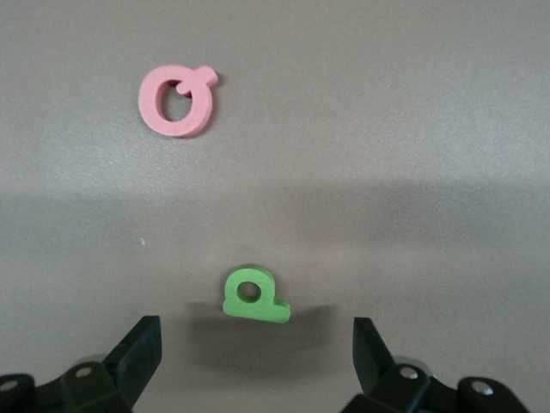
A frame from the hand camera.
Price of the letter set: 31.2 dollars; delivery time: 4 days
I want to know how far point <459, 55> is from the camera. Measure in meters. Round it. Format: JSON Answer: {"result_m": 0.16}
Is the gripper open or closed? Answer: The gripper is open.
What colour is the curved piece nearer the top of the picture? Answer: It is pink.
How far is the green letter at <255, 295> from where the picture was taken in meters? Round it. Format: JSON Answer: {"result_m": 0.17}
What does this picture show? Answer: Two colourful letter-shaped pieces lie on a plain grey surface, with the black fingers of a gripper at the bottom edge.
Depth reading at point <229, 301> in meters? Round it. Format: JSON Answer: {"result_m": 0.16}
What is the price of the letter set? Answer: The letter set costs 31.2 dollars.
